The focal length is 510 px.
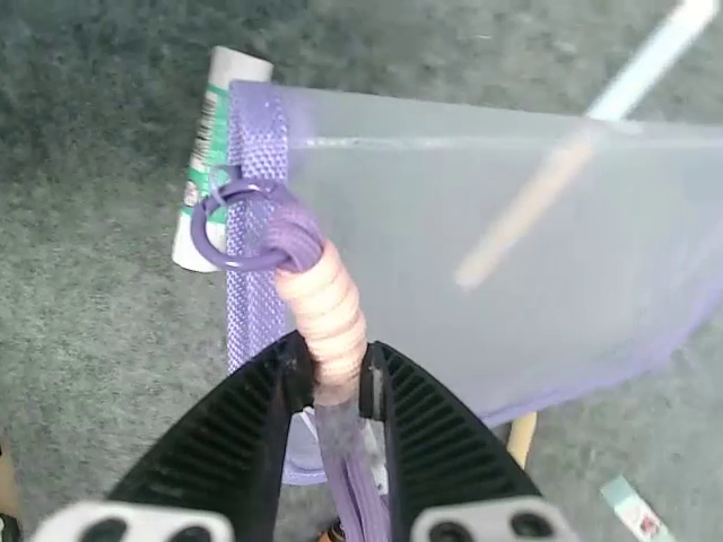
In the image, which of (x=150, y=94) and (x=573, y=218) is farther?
(x=573, y=218)

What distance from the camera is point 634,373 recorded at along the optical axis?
25.8cm

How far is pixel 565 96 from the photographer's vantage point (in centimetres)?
20.0

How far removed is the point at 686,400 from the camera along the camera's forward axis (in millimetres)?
269

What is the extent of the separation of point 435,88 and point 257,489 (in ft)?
0.52

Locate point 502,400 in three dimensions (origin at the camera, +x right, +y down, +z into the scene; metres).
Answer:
(0.065, 0.065, 0.256)

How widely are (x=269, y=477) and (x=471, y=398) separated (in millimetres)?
181

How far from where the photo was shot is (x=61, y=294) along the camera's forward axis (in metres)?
0.21

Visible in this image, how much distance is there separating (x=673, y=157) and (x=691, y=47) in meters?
0.04

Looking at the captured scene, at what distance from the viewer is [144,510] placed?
0.241ft

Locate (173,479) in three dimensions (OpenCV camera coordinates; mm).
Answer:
(-31, 32, 80)

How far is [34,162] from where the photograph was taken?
0.19m

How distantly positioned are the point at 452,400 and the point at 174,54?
0.15 m

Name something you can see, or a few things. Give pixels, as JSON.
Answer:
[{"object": "translucent purple pouch", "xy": [475, 237]}]

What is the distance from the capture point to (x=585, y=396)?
0.855 ft

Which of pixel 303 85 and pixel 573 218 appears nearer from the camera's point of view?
pixel 303 85

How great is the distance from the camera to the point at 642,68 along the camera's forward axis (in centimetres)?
19.3

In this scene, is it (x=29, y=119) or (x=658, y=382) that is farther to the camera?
(x=658, y=382)
